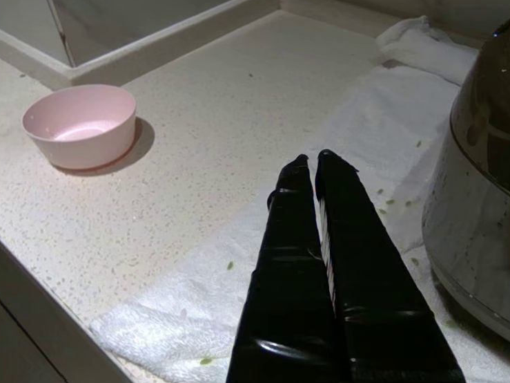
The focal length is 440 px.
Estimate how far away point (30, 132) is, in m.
0.480
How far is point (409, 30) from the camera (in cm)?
62.4
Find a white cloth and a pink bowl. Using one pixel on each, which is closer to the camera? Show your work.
White cloth: pixel (170, 330), depth ~ 33.8 cm
Pink bowl: pixel (78, 123), depth ~ 54.0 cm
Comparison: 33.8 < 54.0
Answer: white cloth
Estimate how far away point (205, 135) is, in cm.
53.4
